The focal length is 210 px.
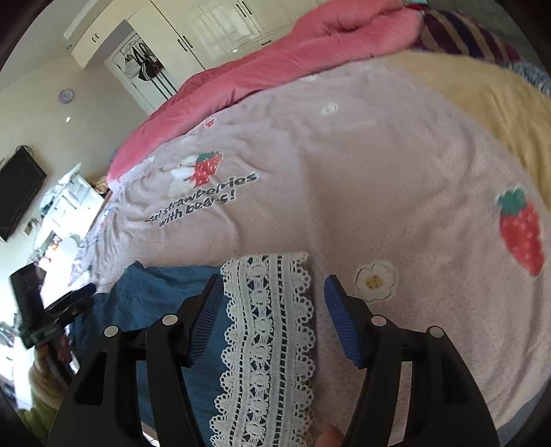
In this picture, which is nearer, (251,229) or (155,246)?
(251,229)

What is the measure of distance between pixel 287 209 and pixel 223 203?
110 mm

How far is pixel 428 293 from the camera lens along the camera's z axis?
4.08 inches

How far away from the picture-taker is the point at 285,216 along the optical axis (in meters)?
0.211

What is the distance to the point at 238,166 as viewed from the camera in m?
0.323

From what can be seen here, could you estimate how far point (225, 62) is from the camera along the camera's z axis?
1.922 metres

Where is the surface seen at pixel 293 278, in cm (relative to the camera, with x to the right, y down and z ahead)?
(1.3, 3.5, 13.8)

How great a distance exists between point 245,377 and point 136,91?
3.890 meters

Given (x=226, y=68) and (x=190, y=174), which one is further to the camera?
(x=226, y=68)

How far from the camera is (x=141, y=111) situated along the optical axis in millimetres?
2570

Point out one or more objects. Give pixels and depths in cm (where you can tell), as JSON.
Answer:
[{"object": "wall television", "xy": [17, 192]}, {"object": "yellow blanket", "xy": [482, 89]}, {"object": "denim", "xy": [155, 303], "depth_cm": 20.7}]

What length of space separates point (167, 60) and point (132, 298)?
284.3 cm

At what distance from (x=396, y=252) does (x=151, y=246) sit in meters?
0.360

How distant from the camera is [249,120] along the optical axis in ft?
1.346

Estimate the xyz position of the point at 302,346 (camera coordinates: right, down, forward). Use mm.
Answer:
(18, 74, 115)

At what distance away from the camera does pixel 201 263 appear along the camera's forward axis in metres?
0.232

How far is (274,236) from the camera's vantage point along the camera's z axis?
0.662ft

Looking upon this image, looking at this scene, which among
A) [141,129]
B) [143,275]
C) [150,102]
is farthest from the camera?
[150,102]
